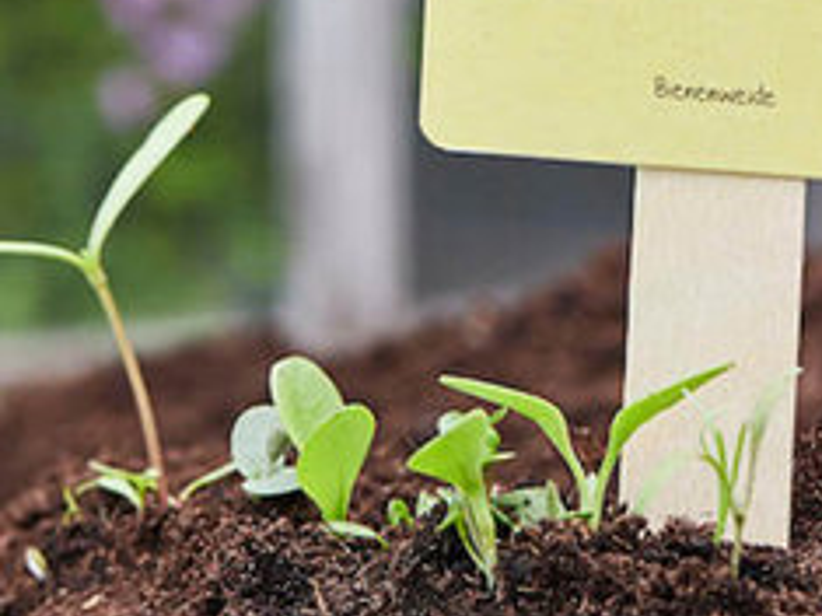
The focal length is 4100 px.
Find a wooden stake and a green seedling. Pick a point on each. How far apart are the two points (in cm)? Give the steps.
Wooden stake: pixel (715, 320), depth ≈ 40.2 cm
Green seedling: pixel (564, 439), depth ≈ 39.3 cm
Difference in the image plane ≈ 1.8 cm
Depth difference = 40.2 − 39.3 = 0.9 cm
Total distance = √(difference in the image plane² + depth difference²) = √(1.8² + 0.9²) = 2.0 cm
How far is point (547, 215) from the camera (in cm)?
87.5
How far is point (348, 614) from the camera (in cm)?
39.3
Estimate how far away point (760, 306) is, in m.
0.401
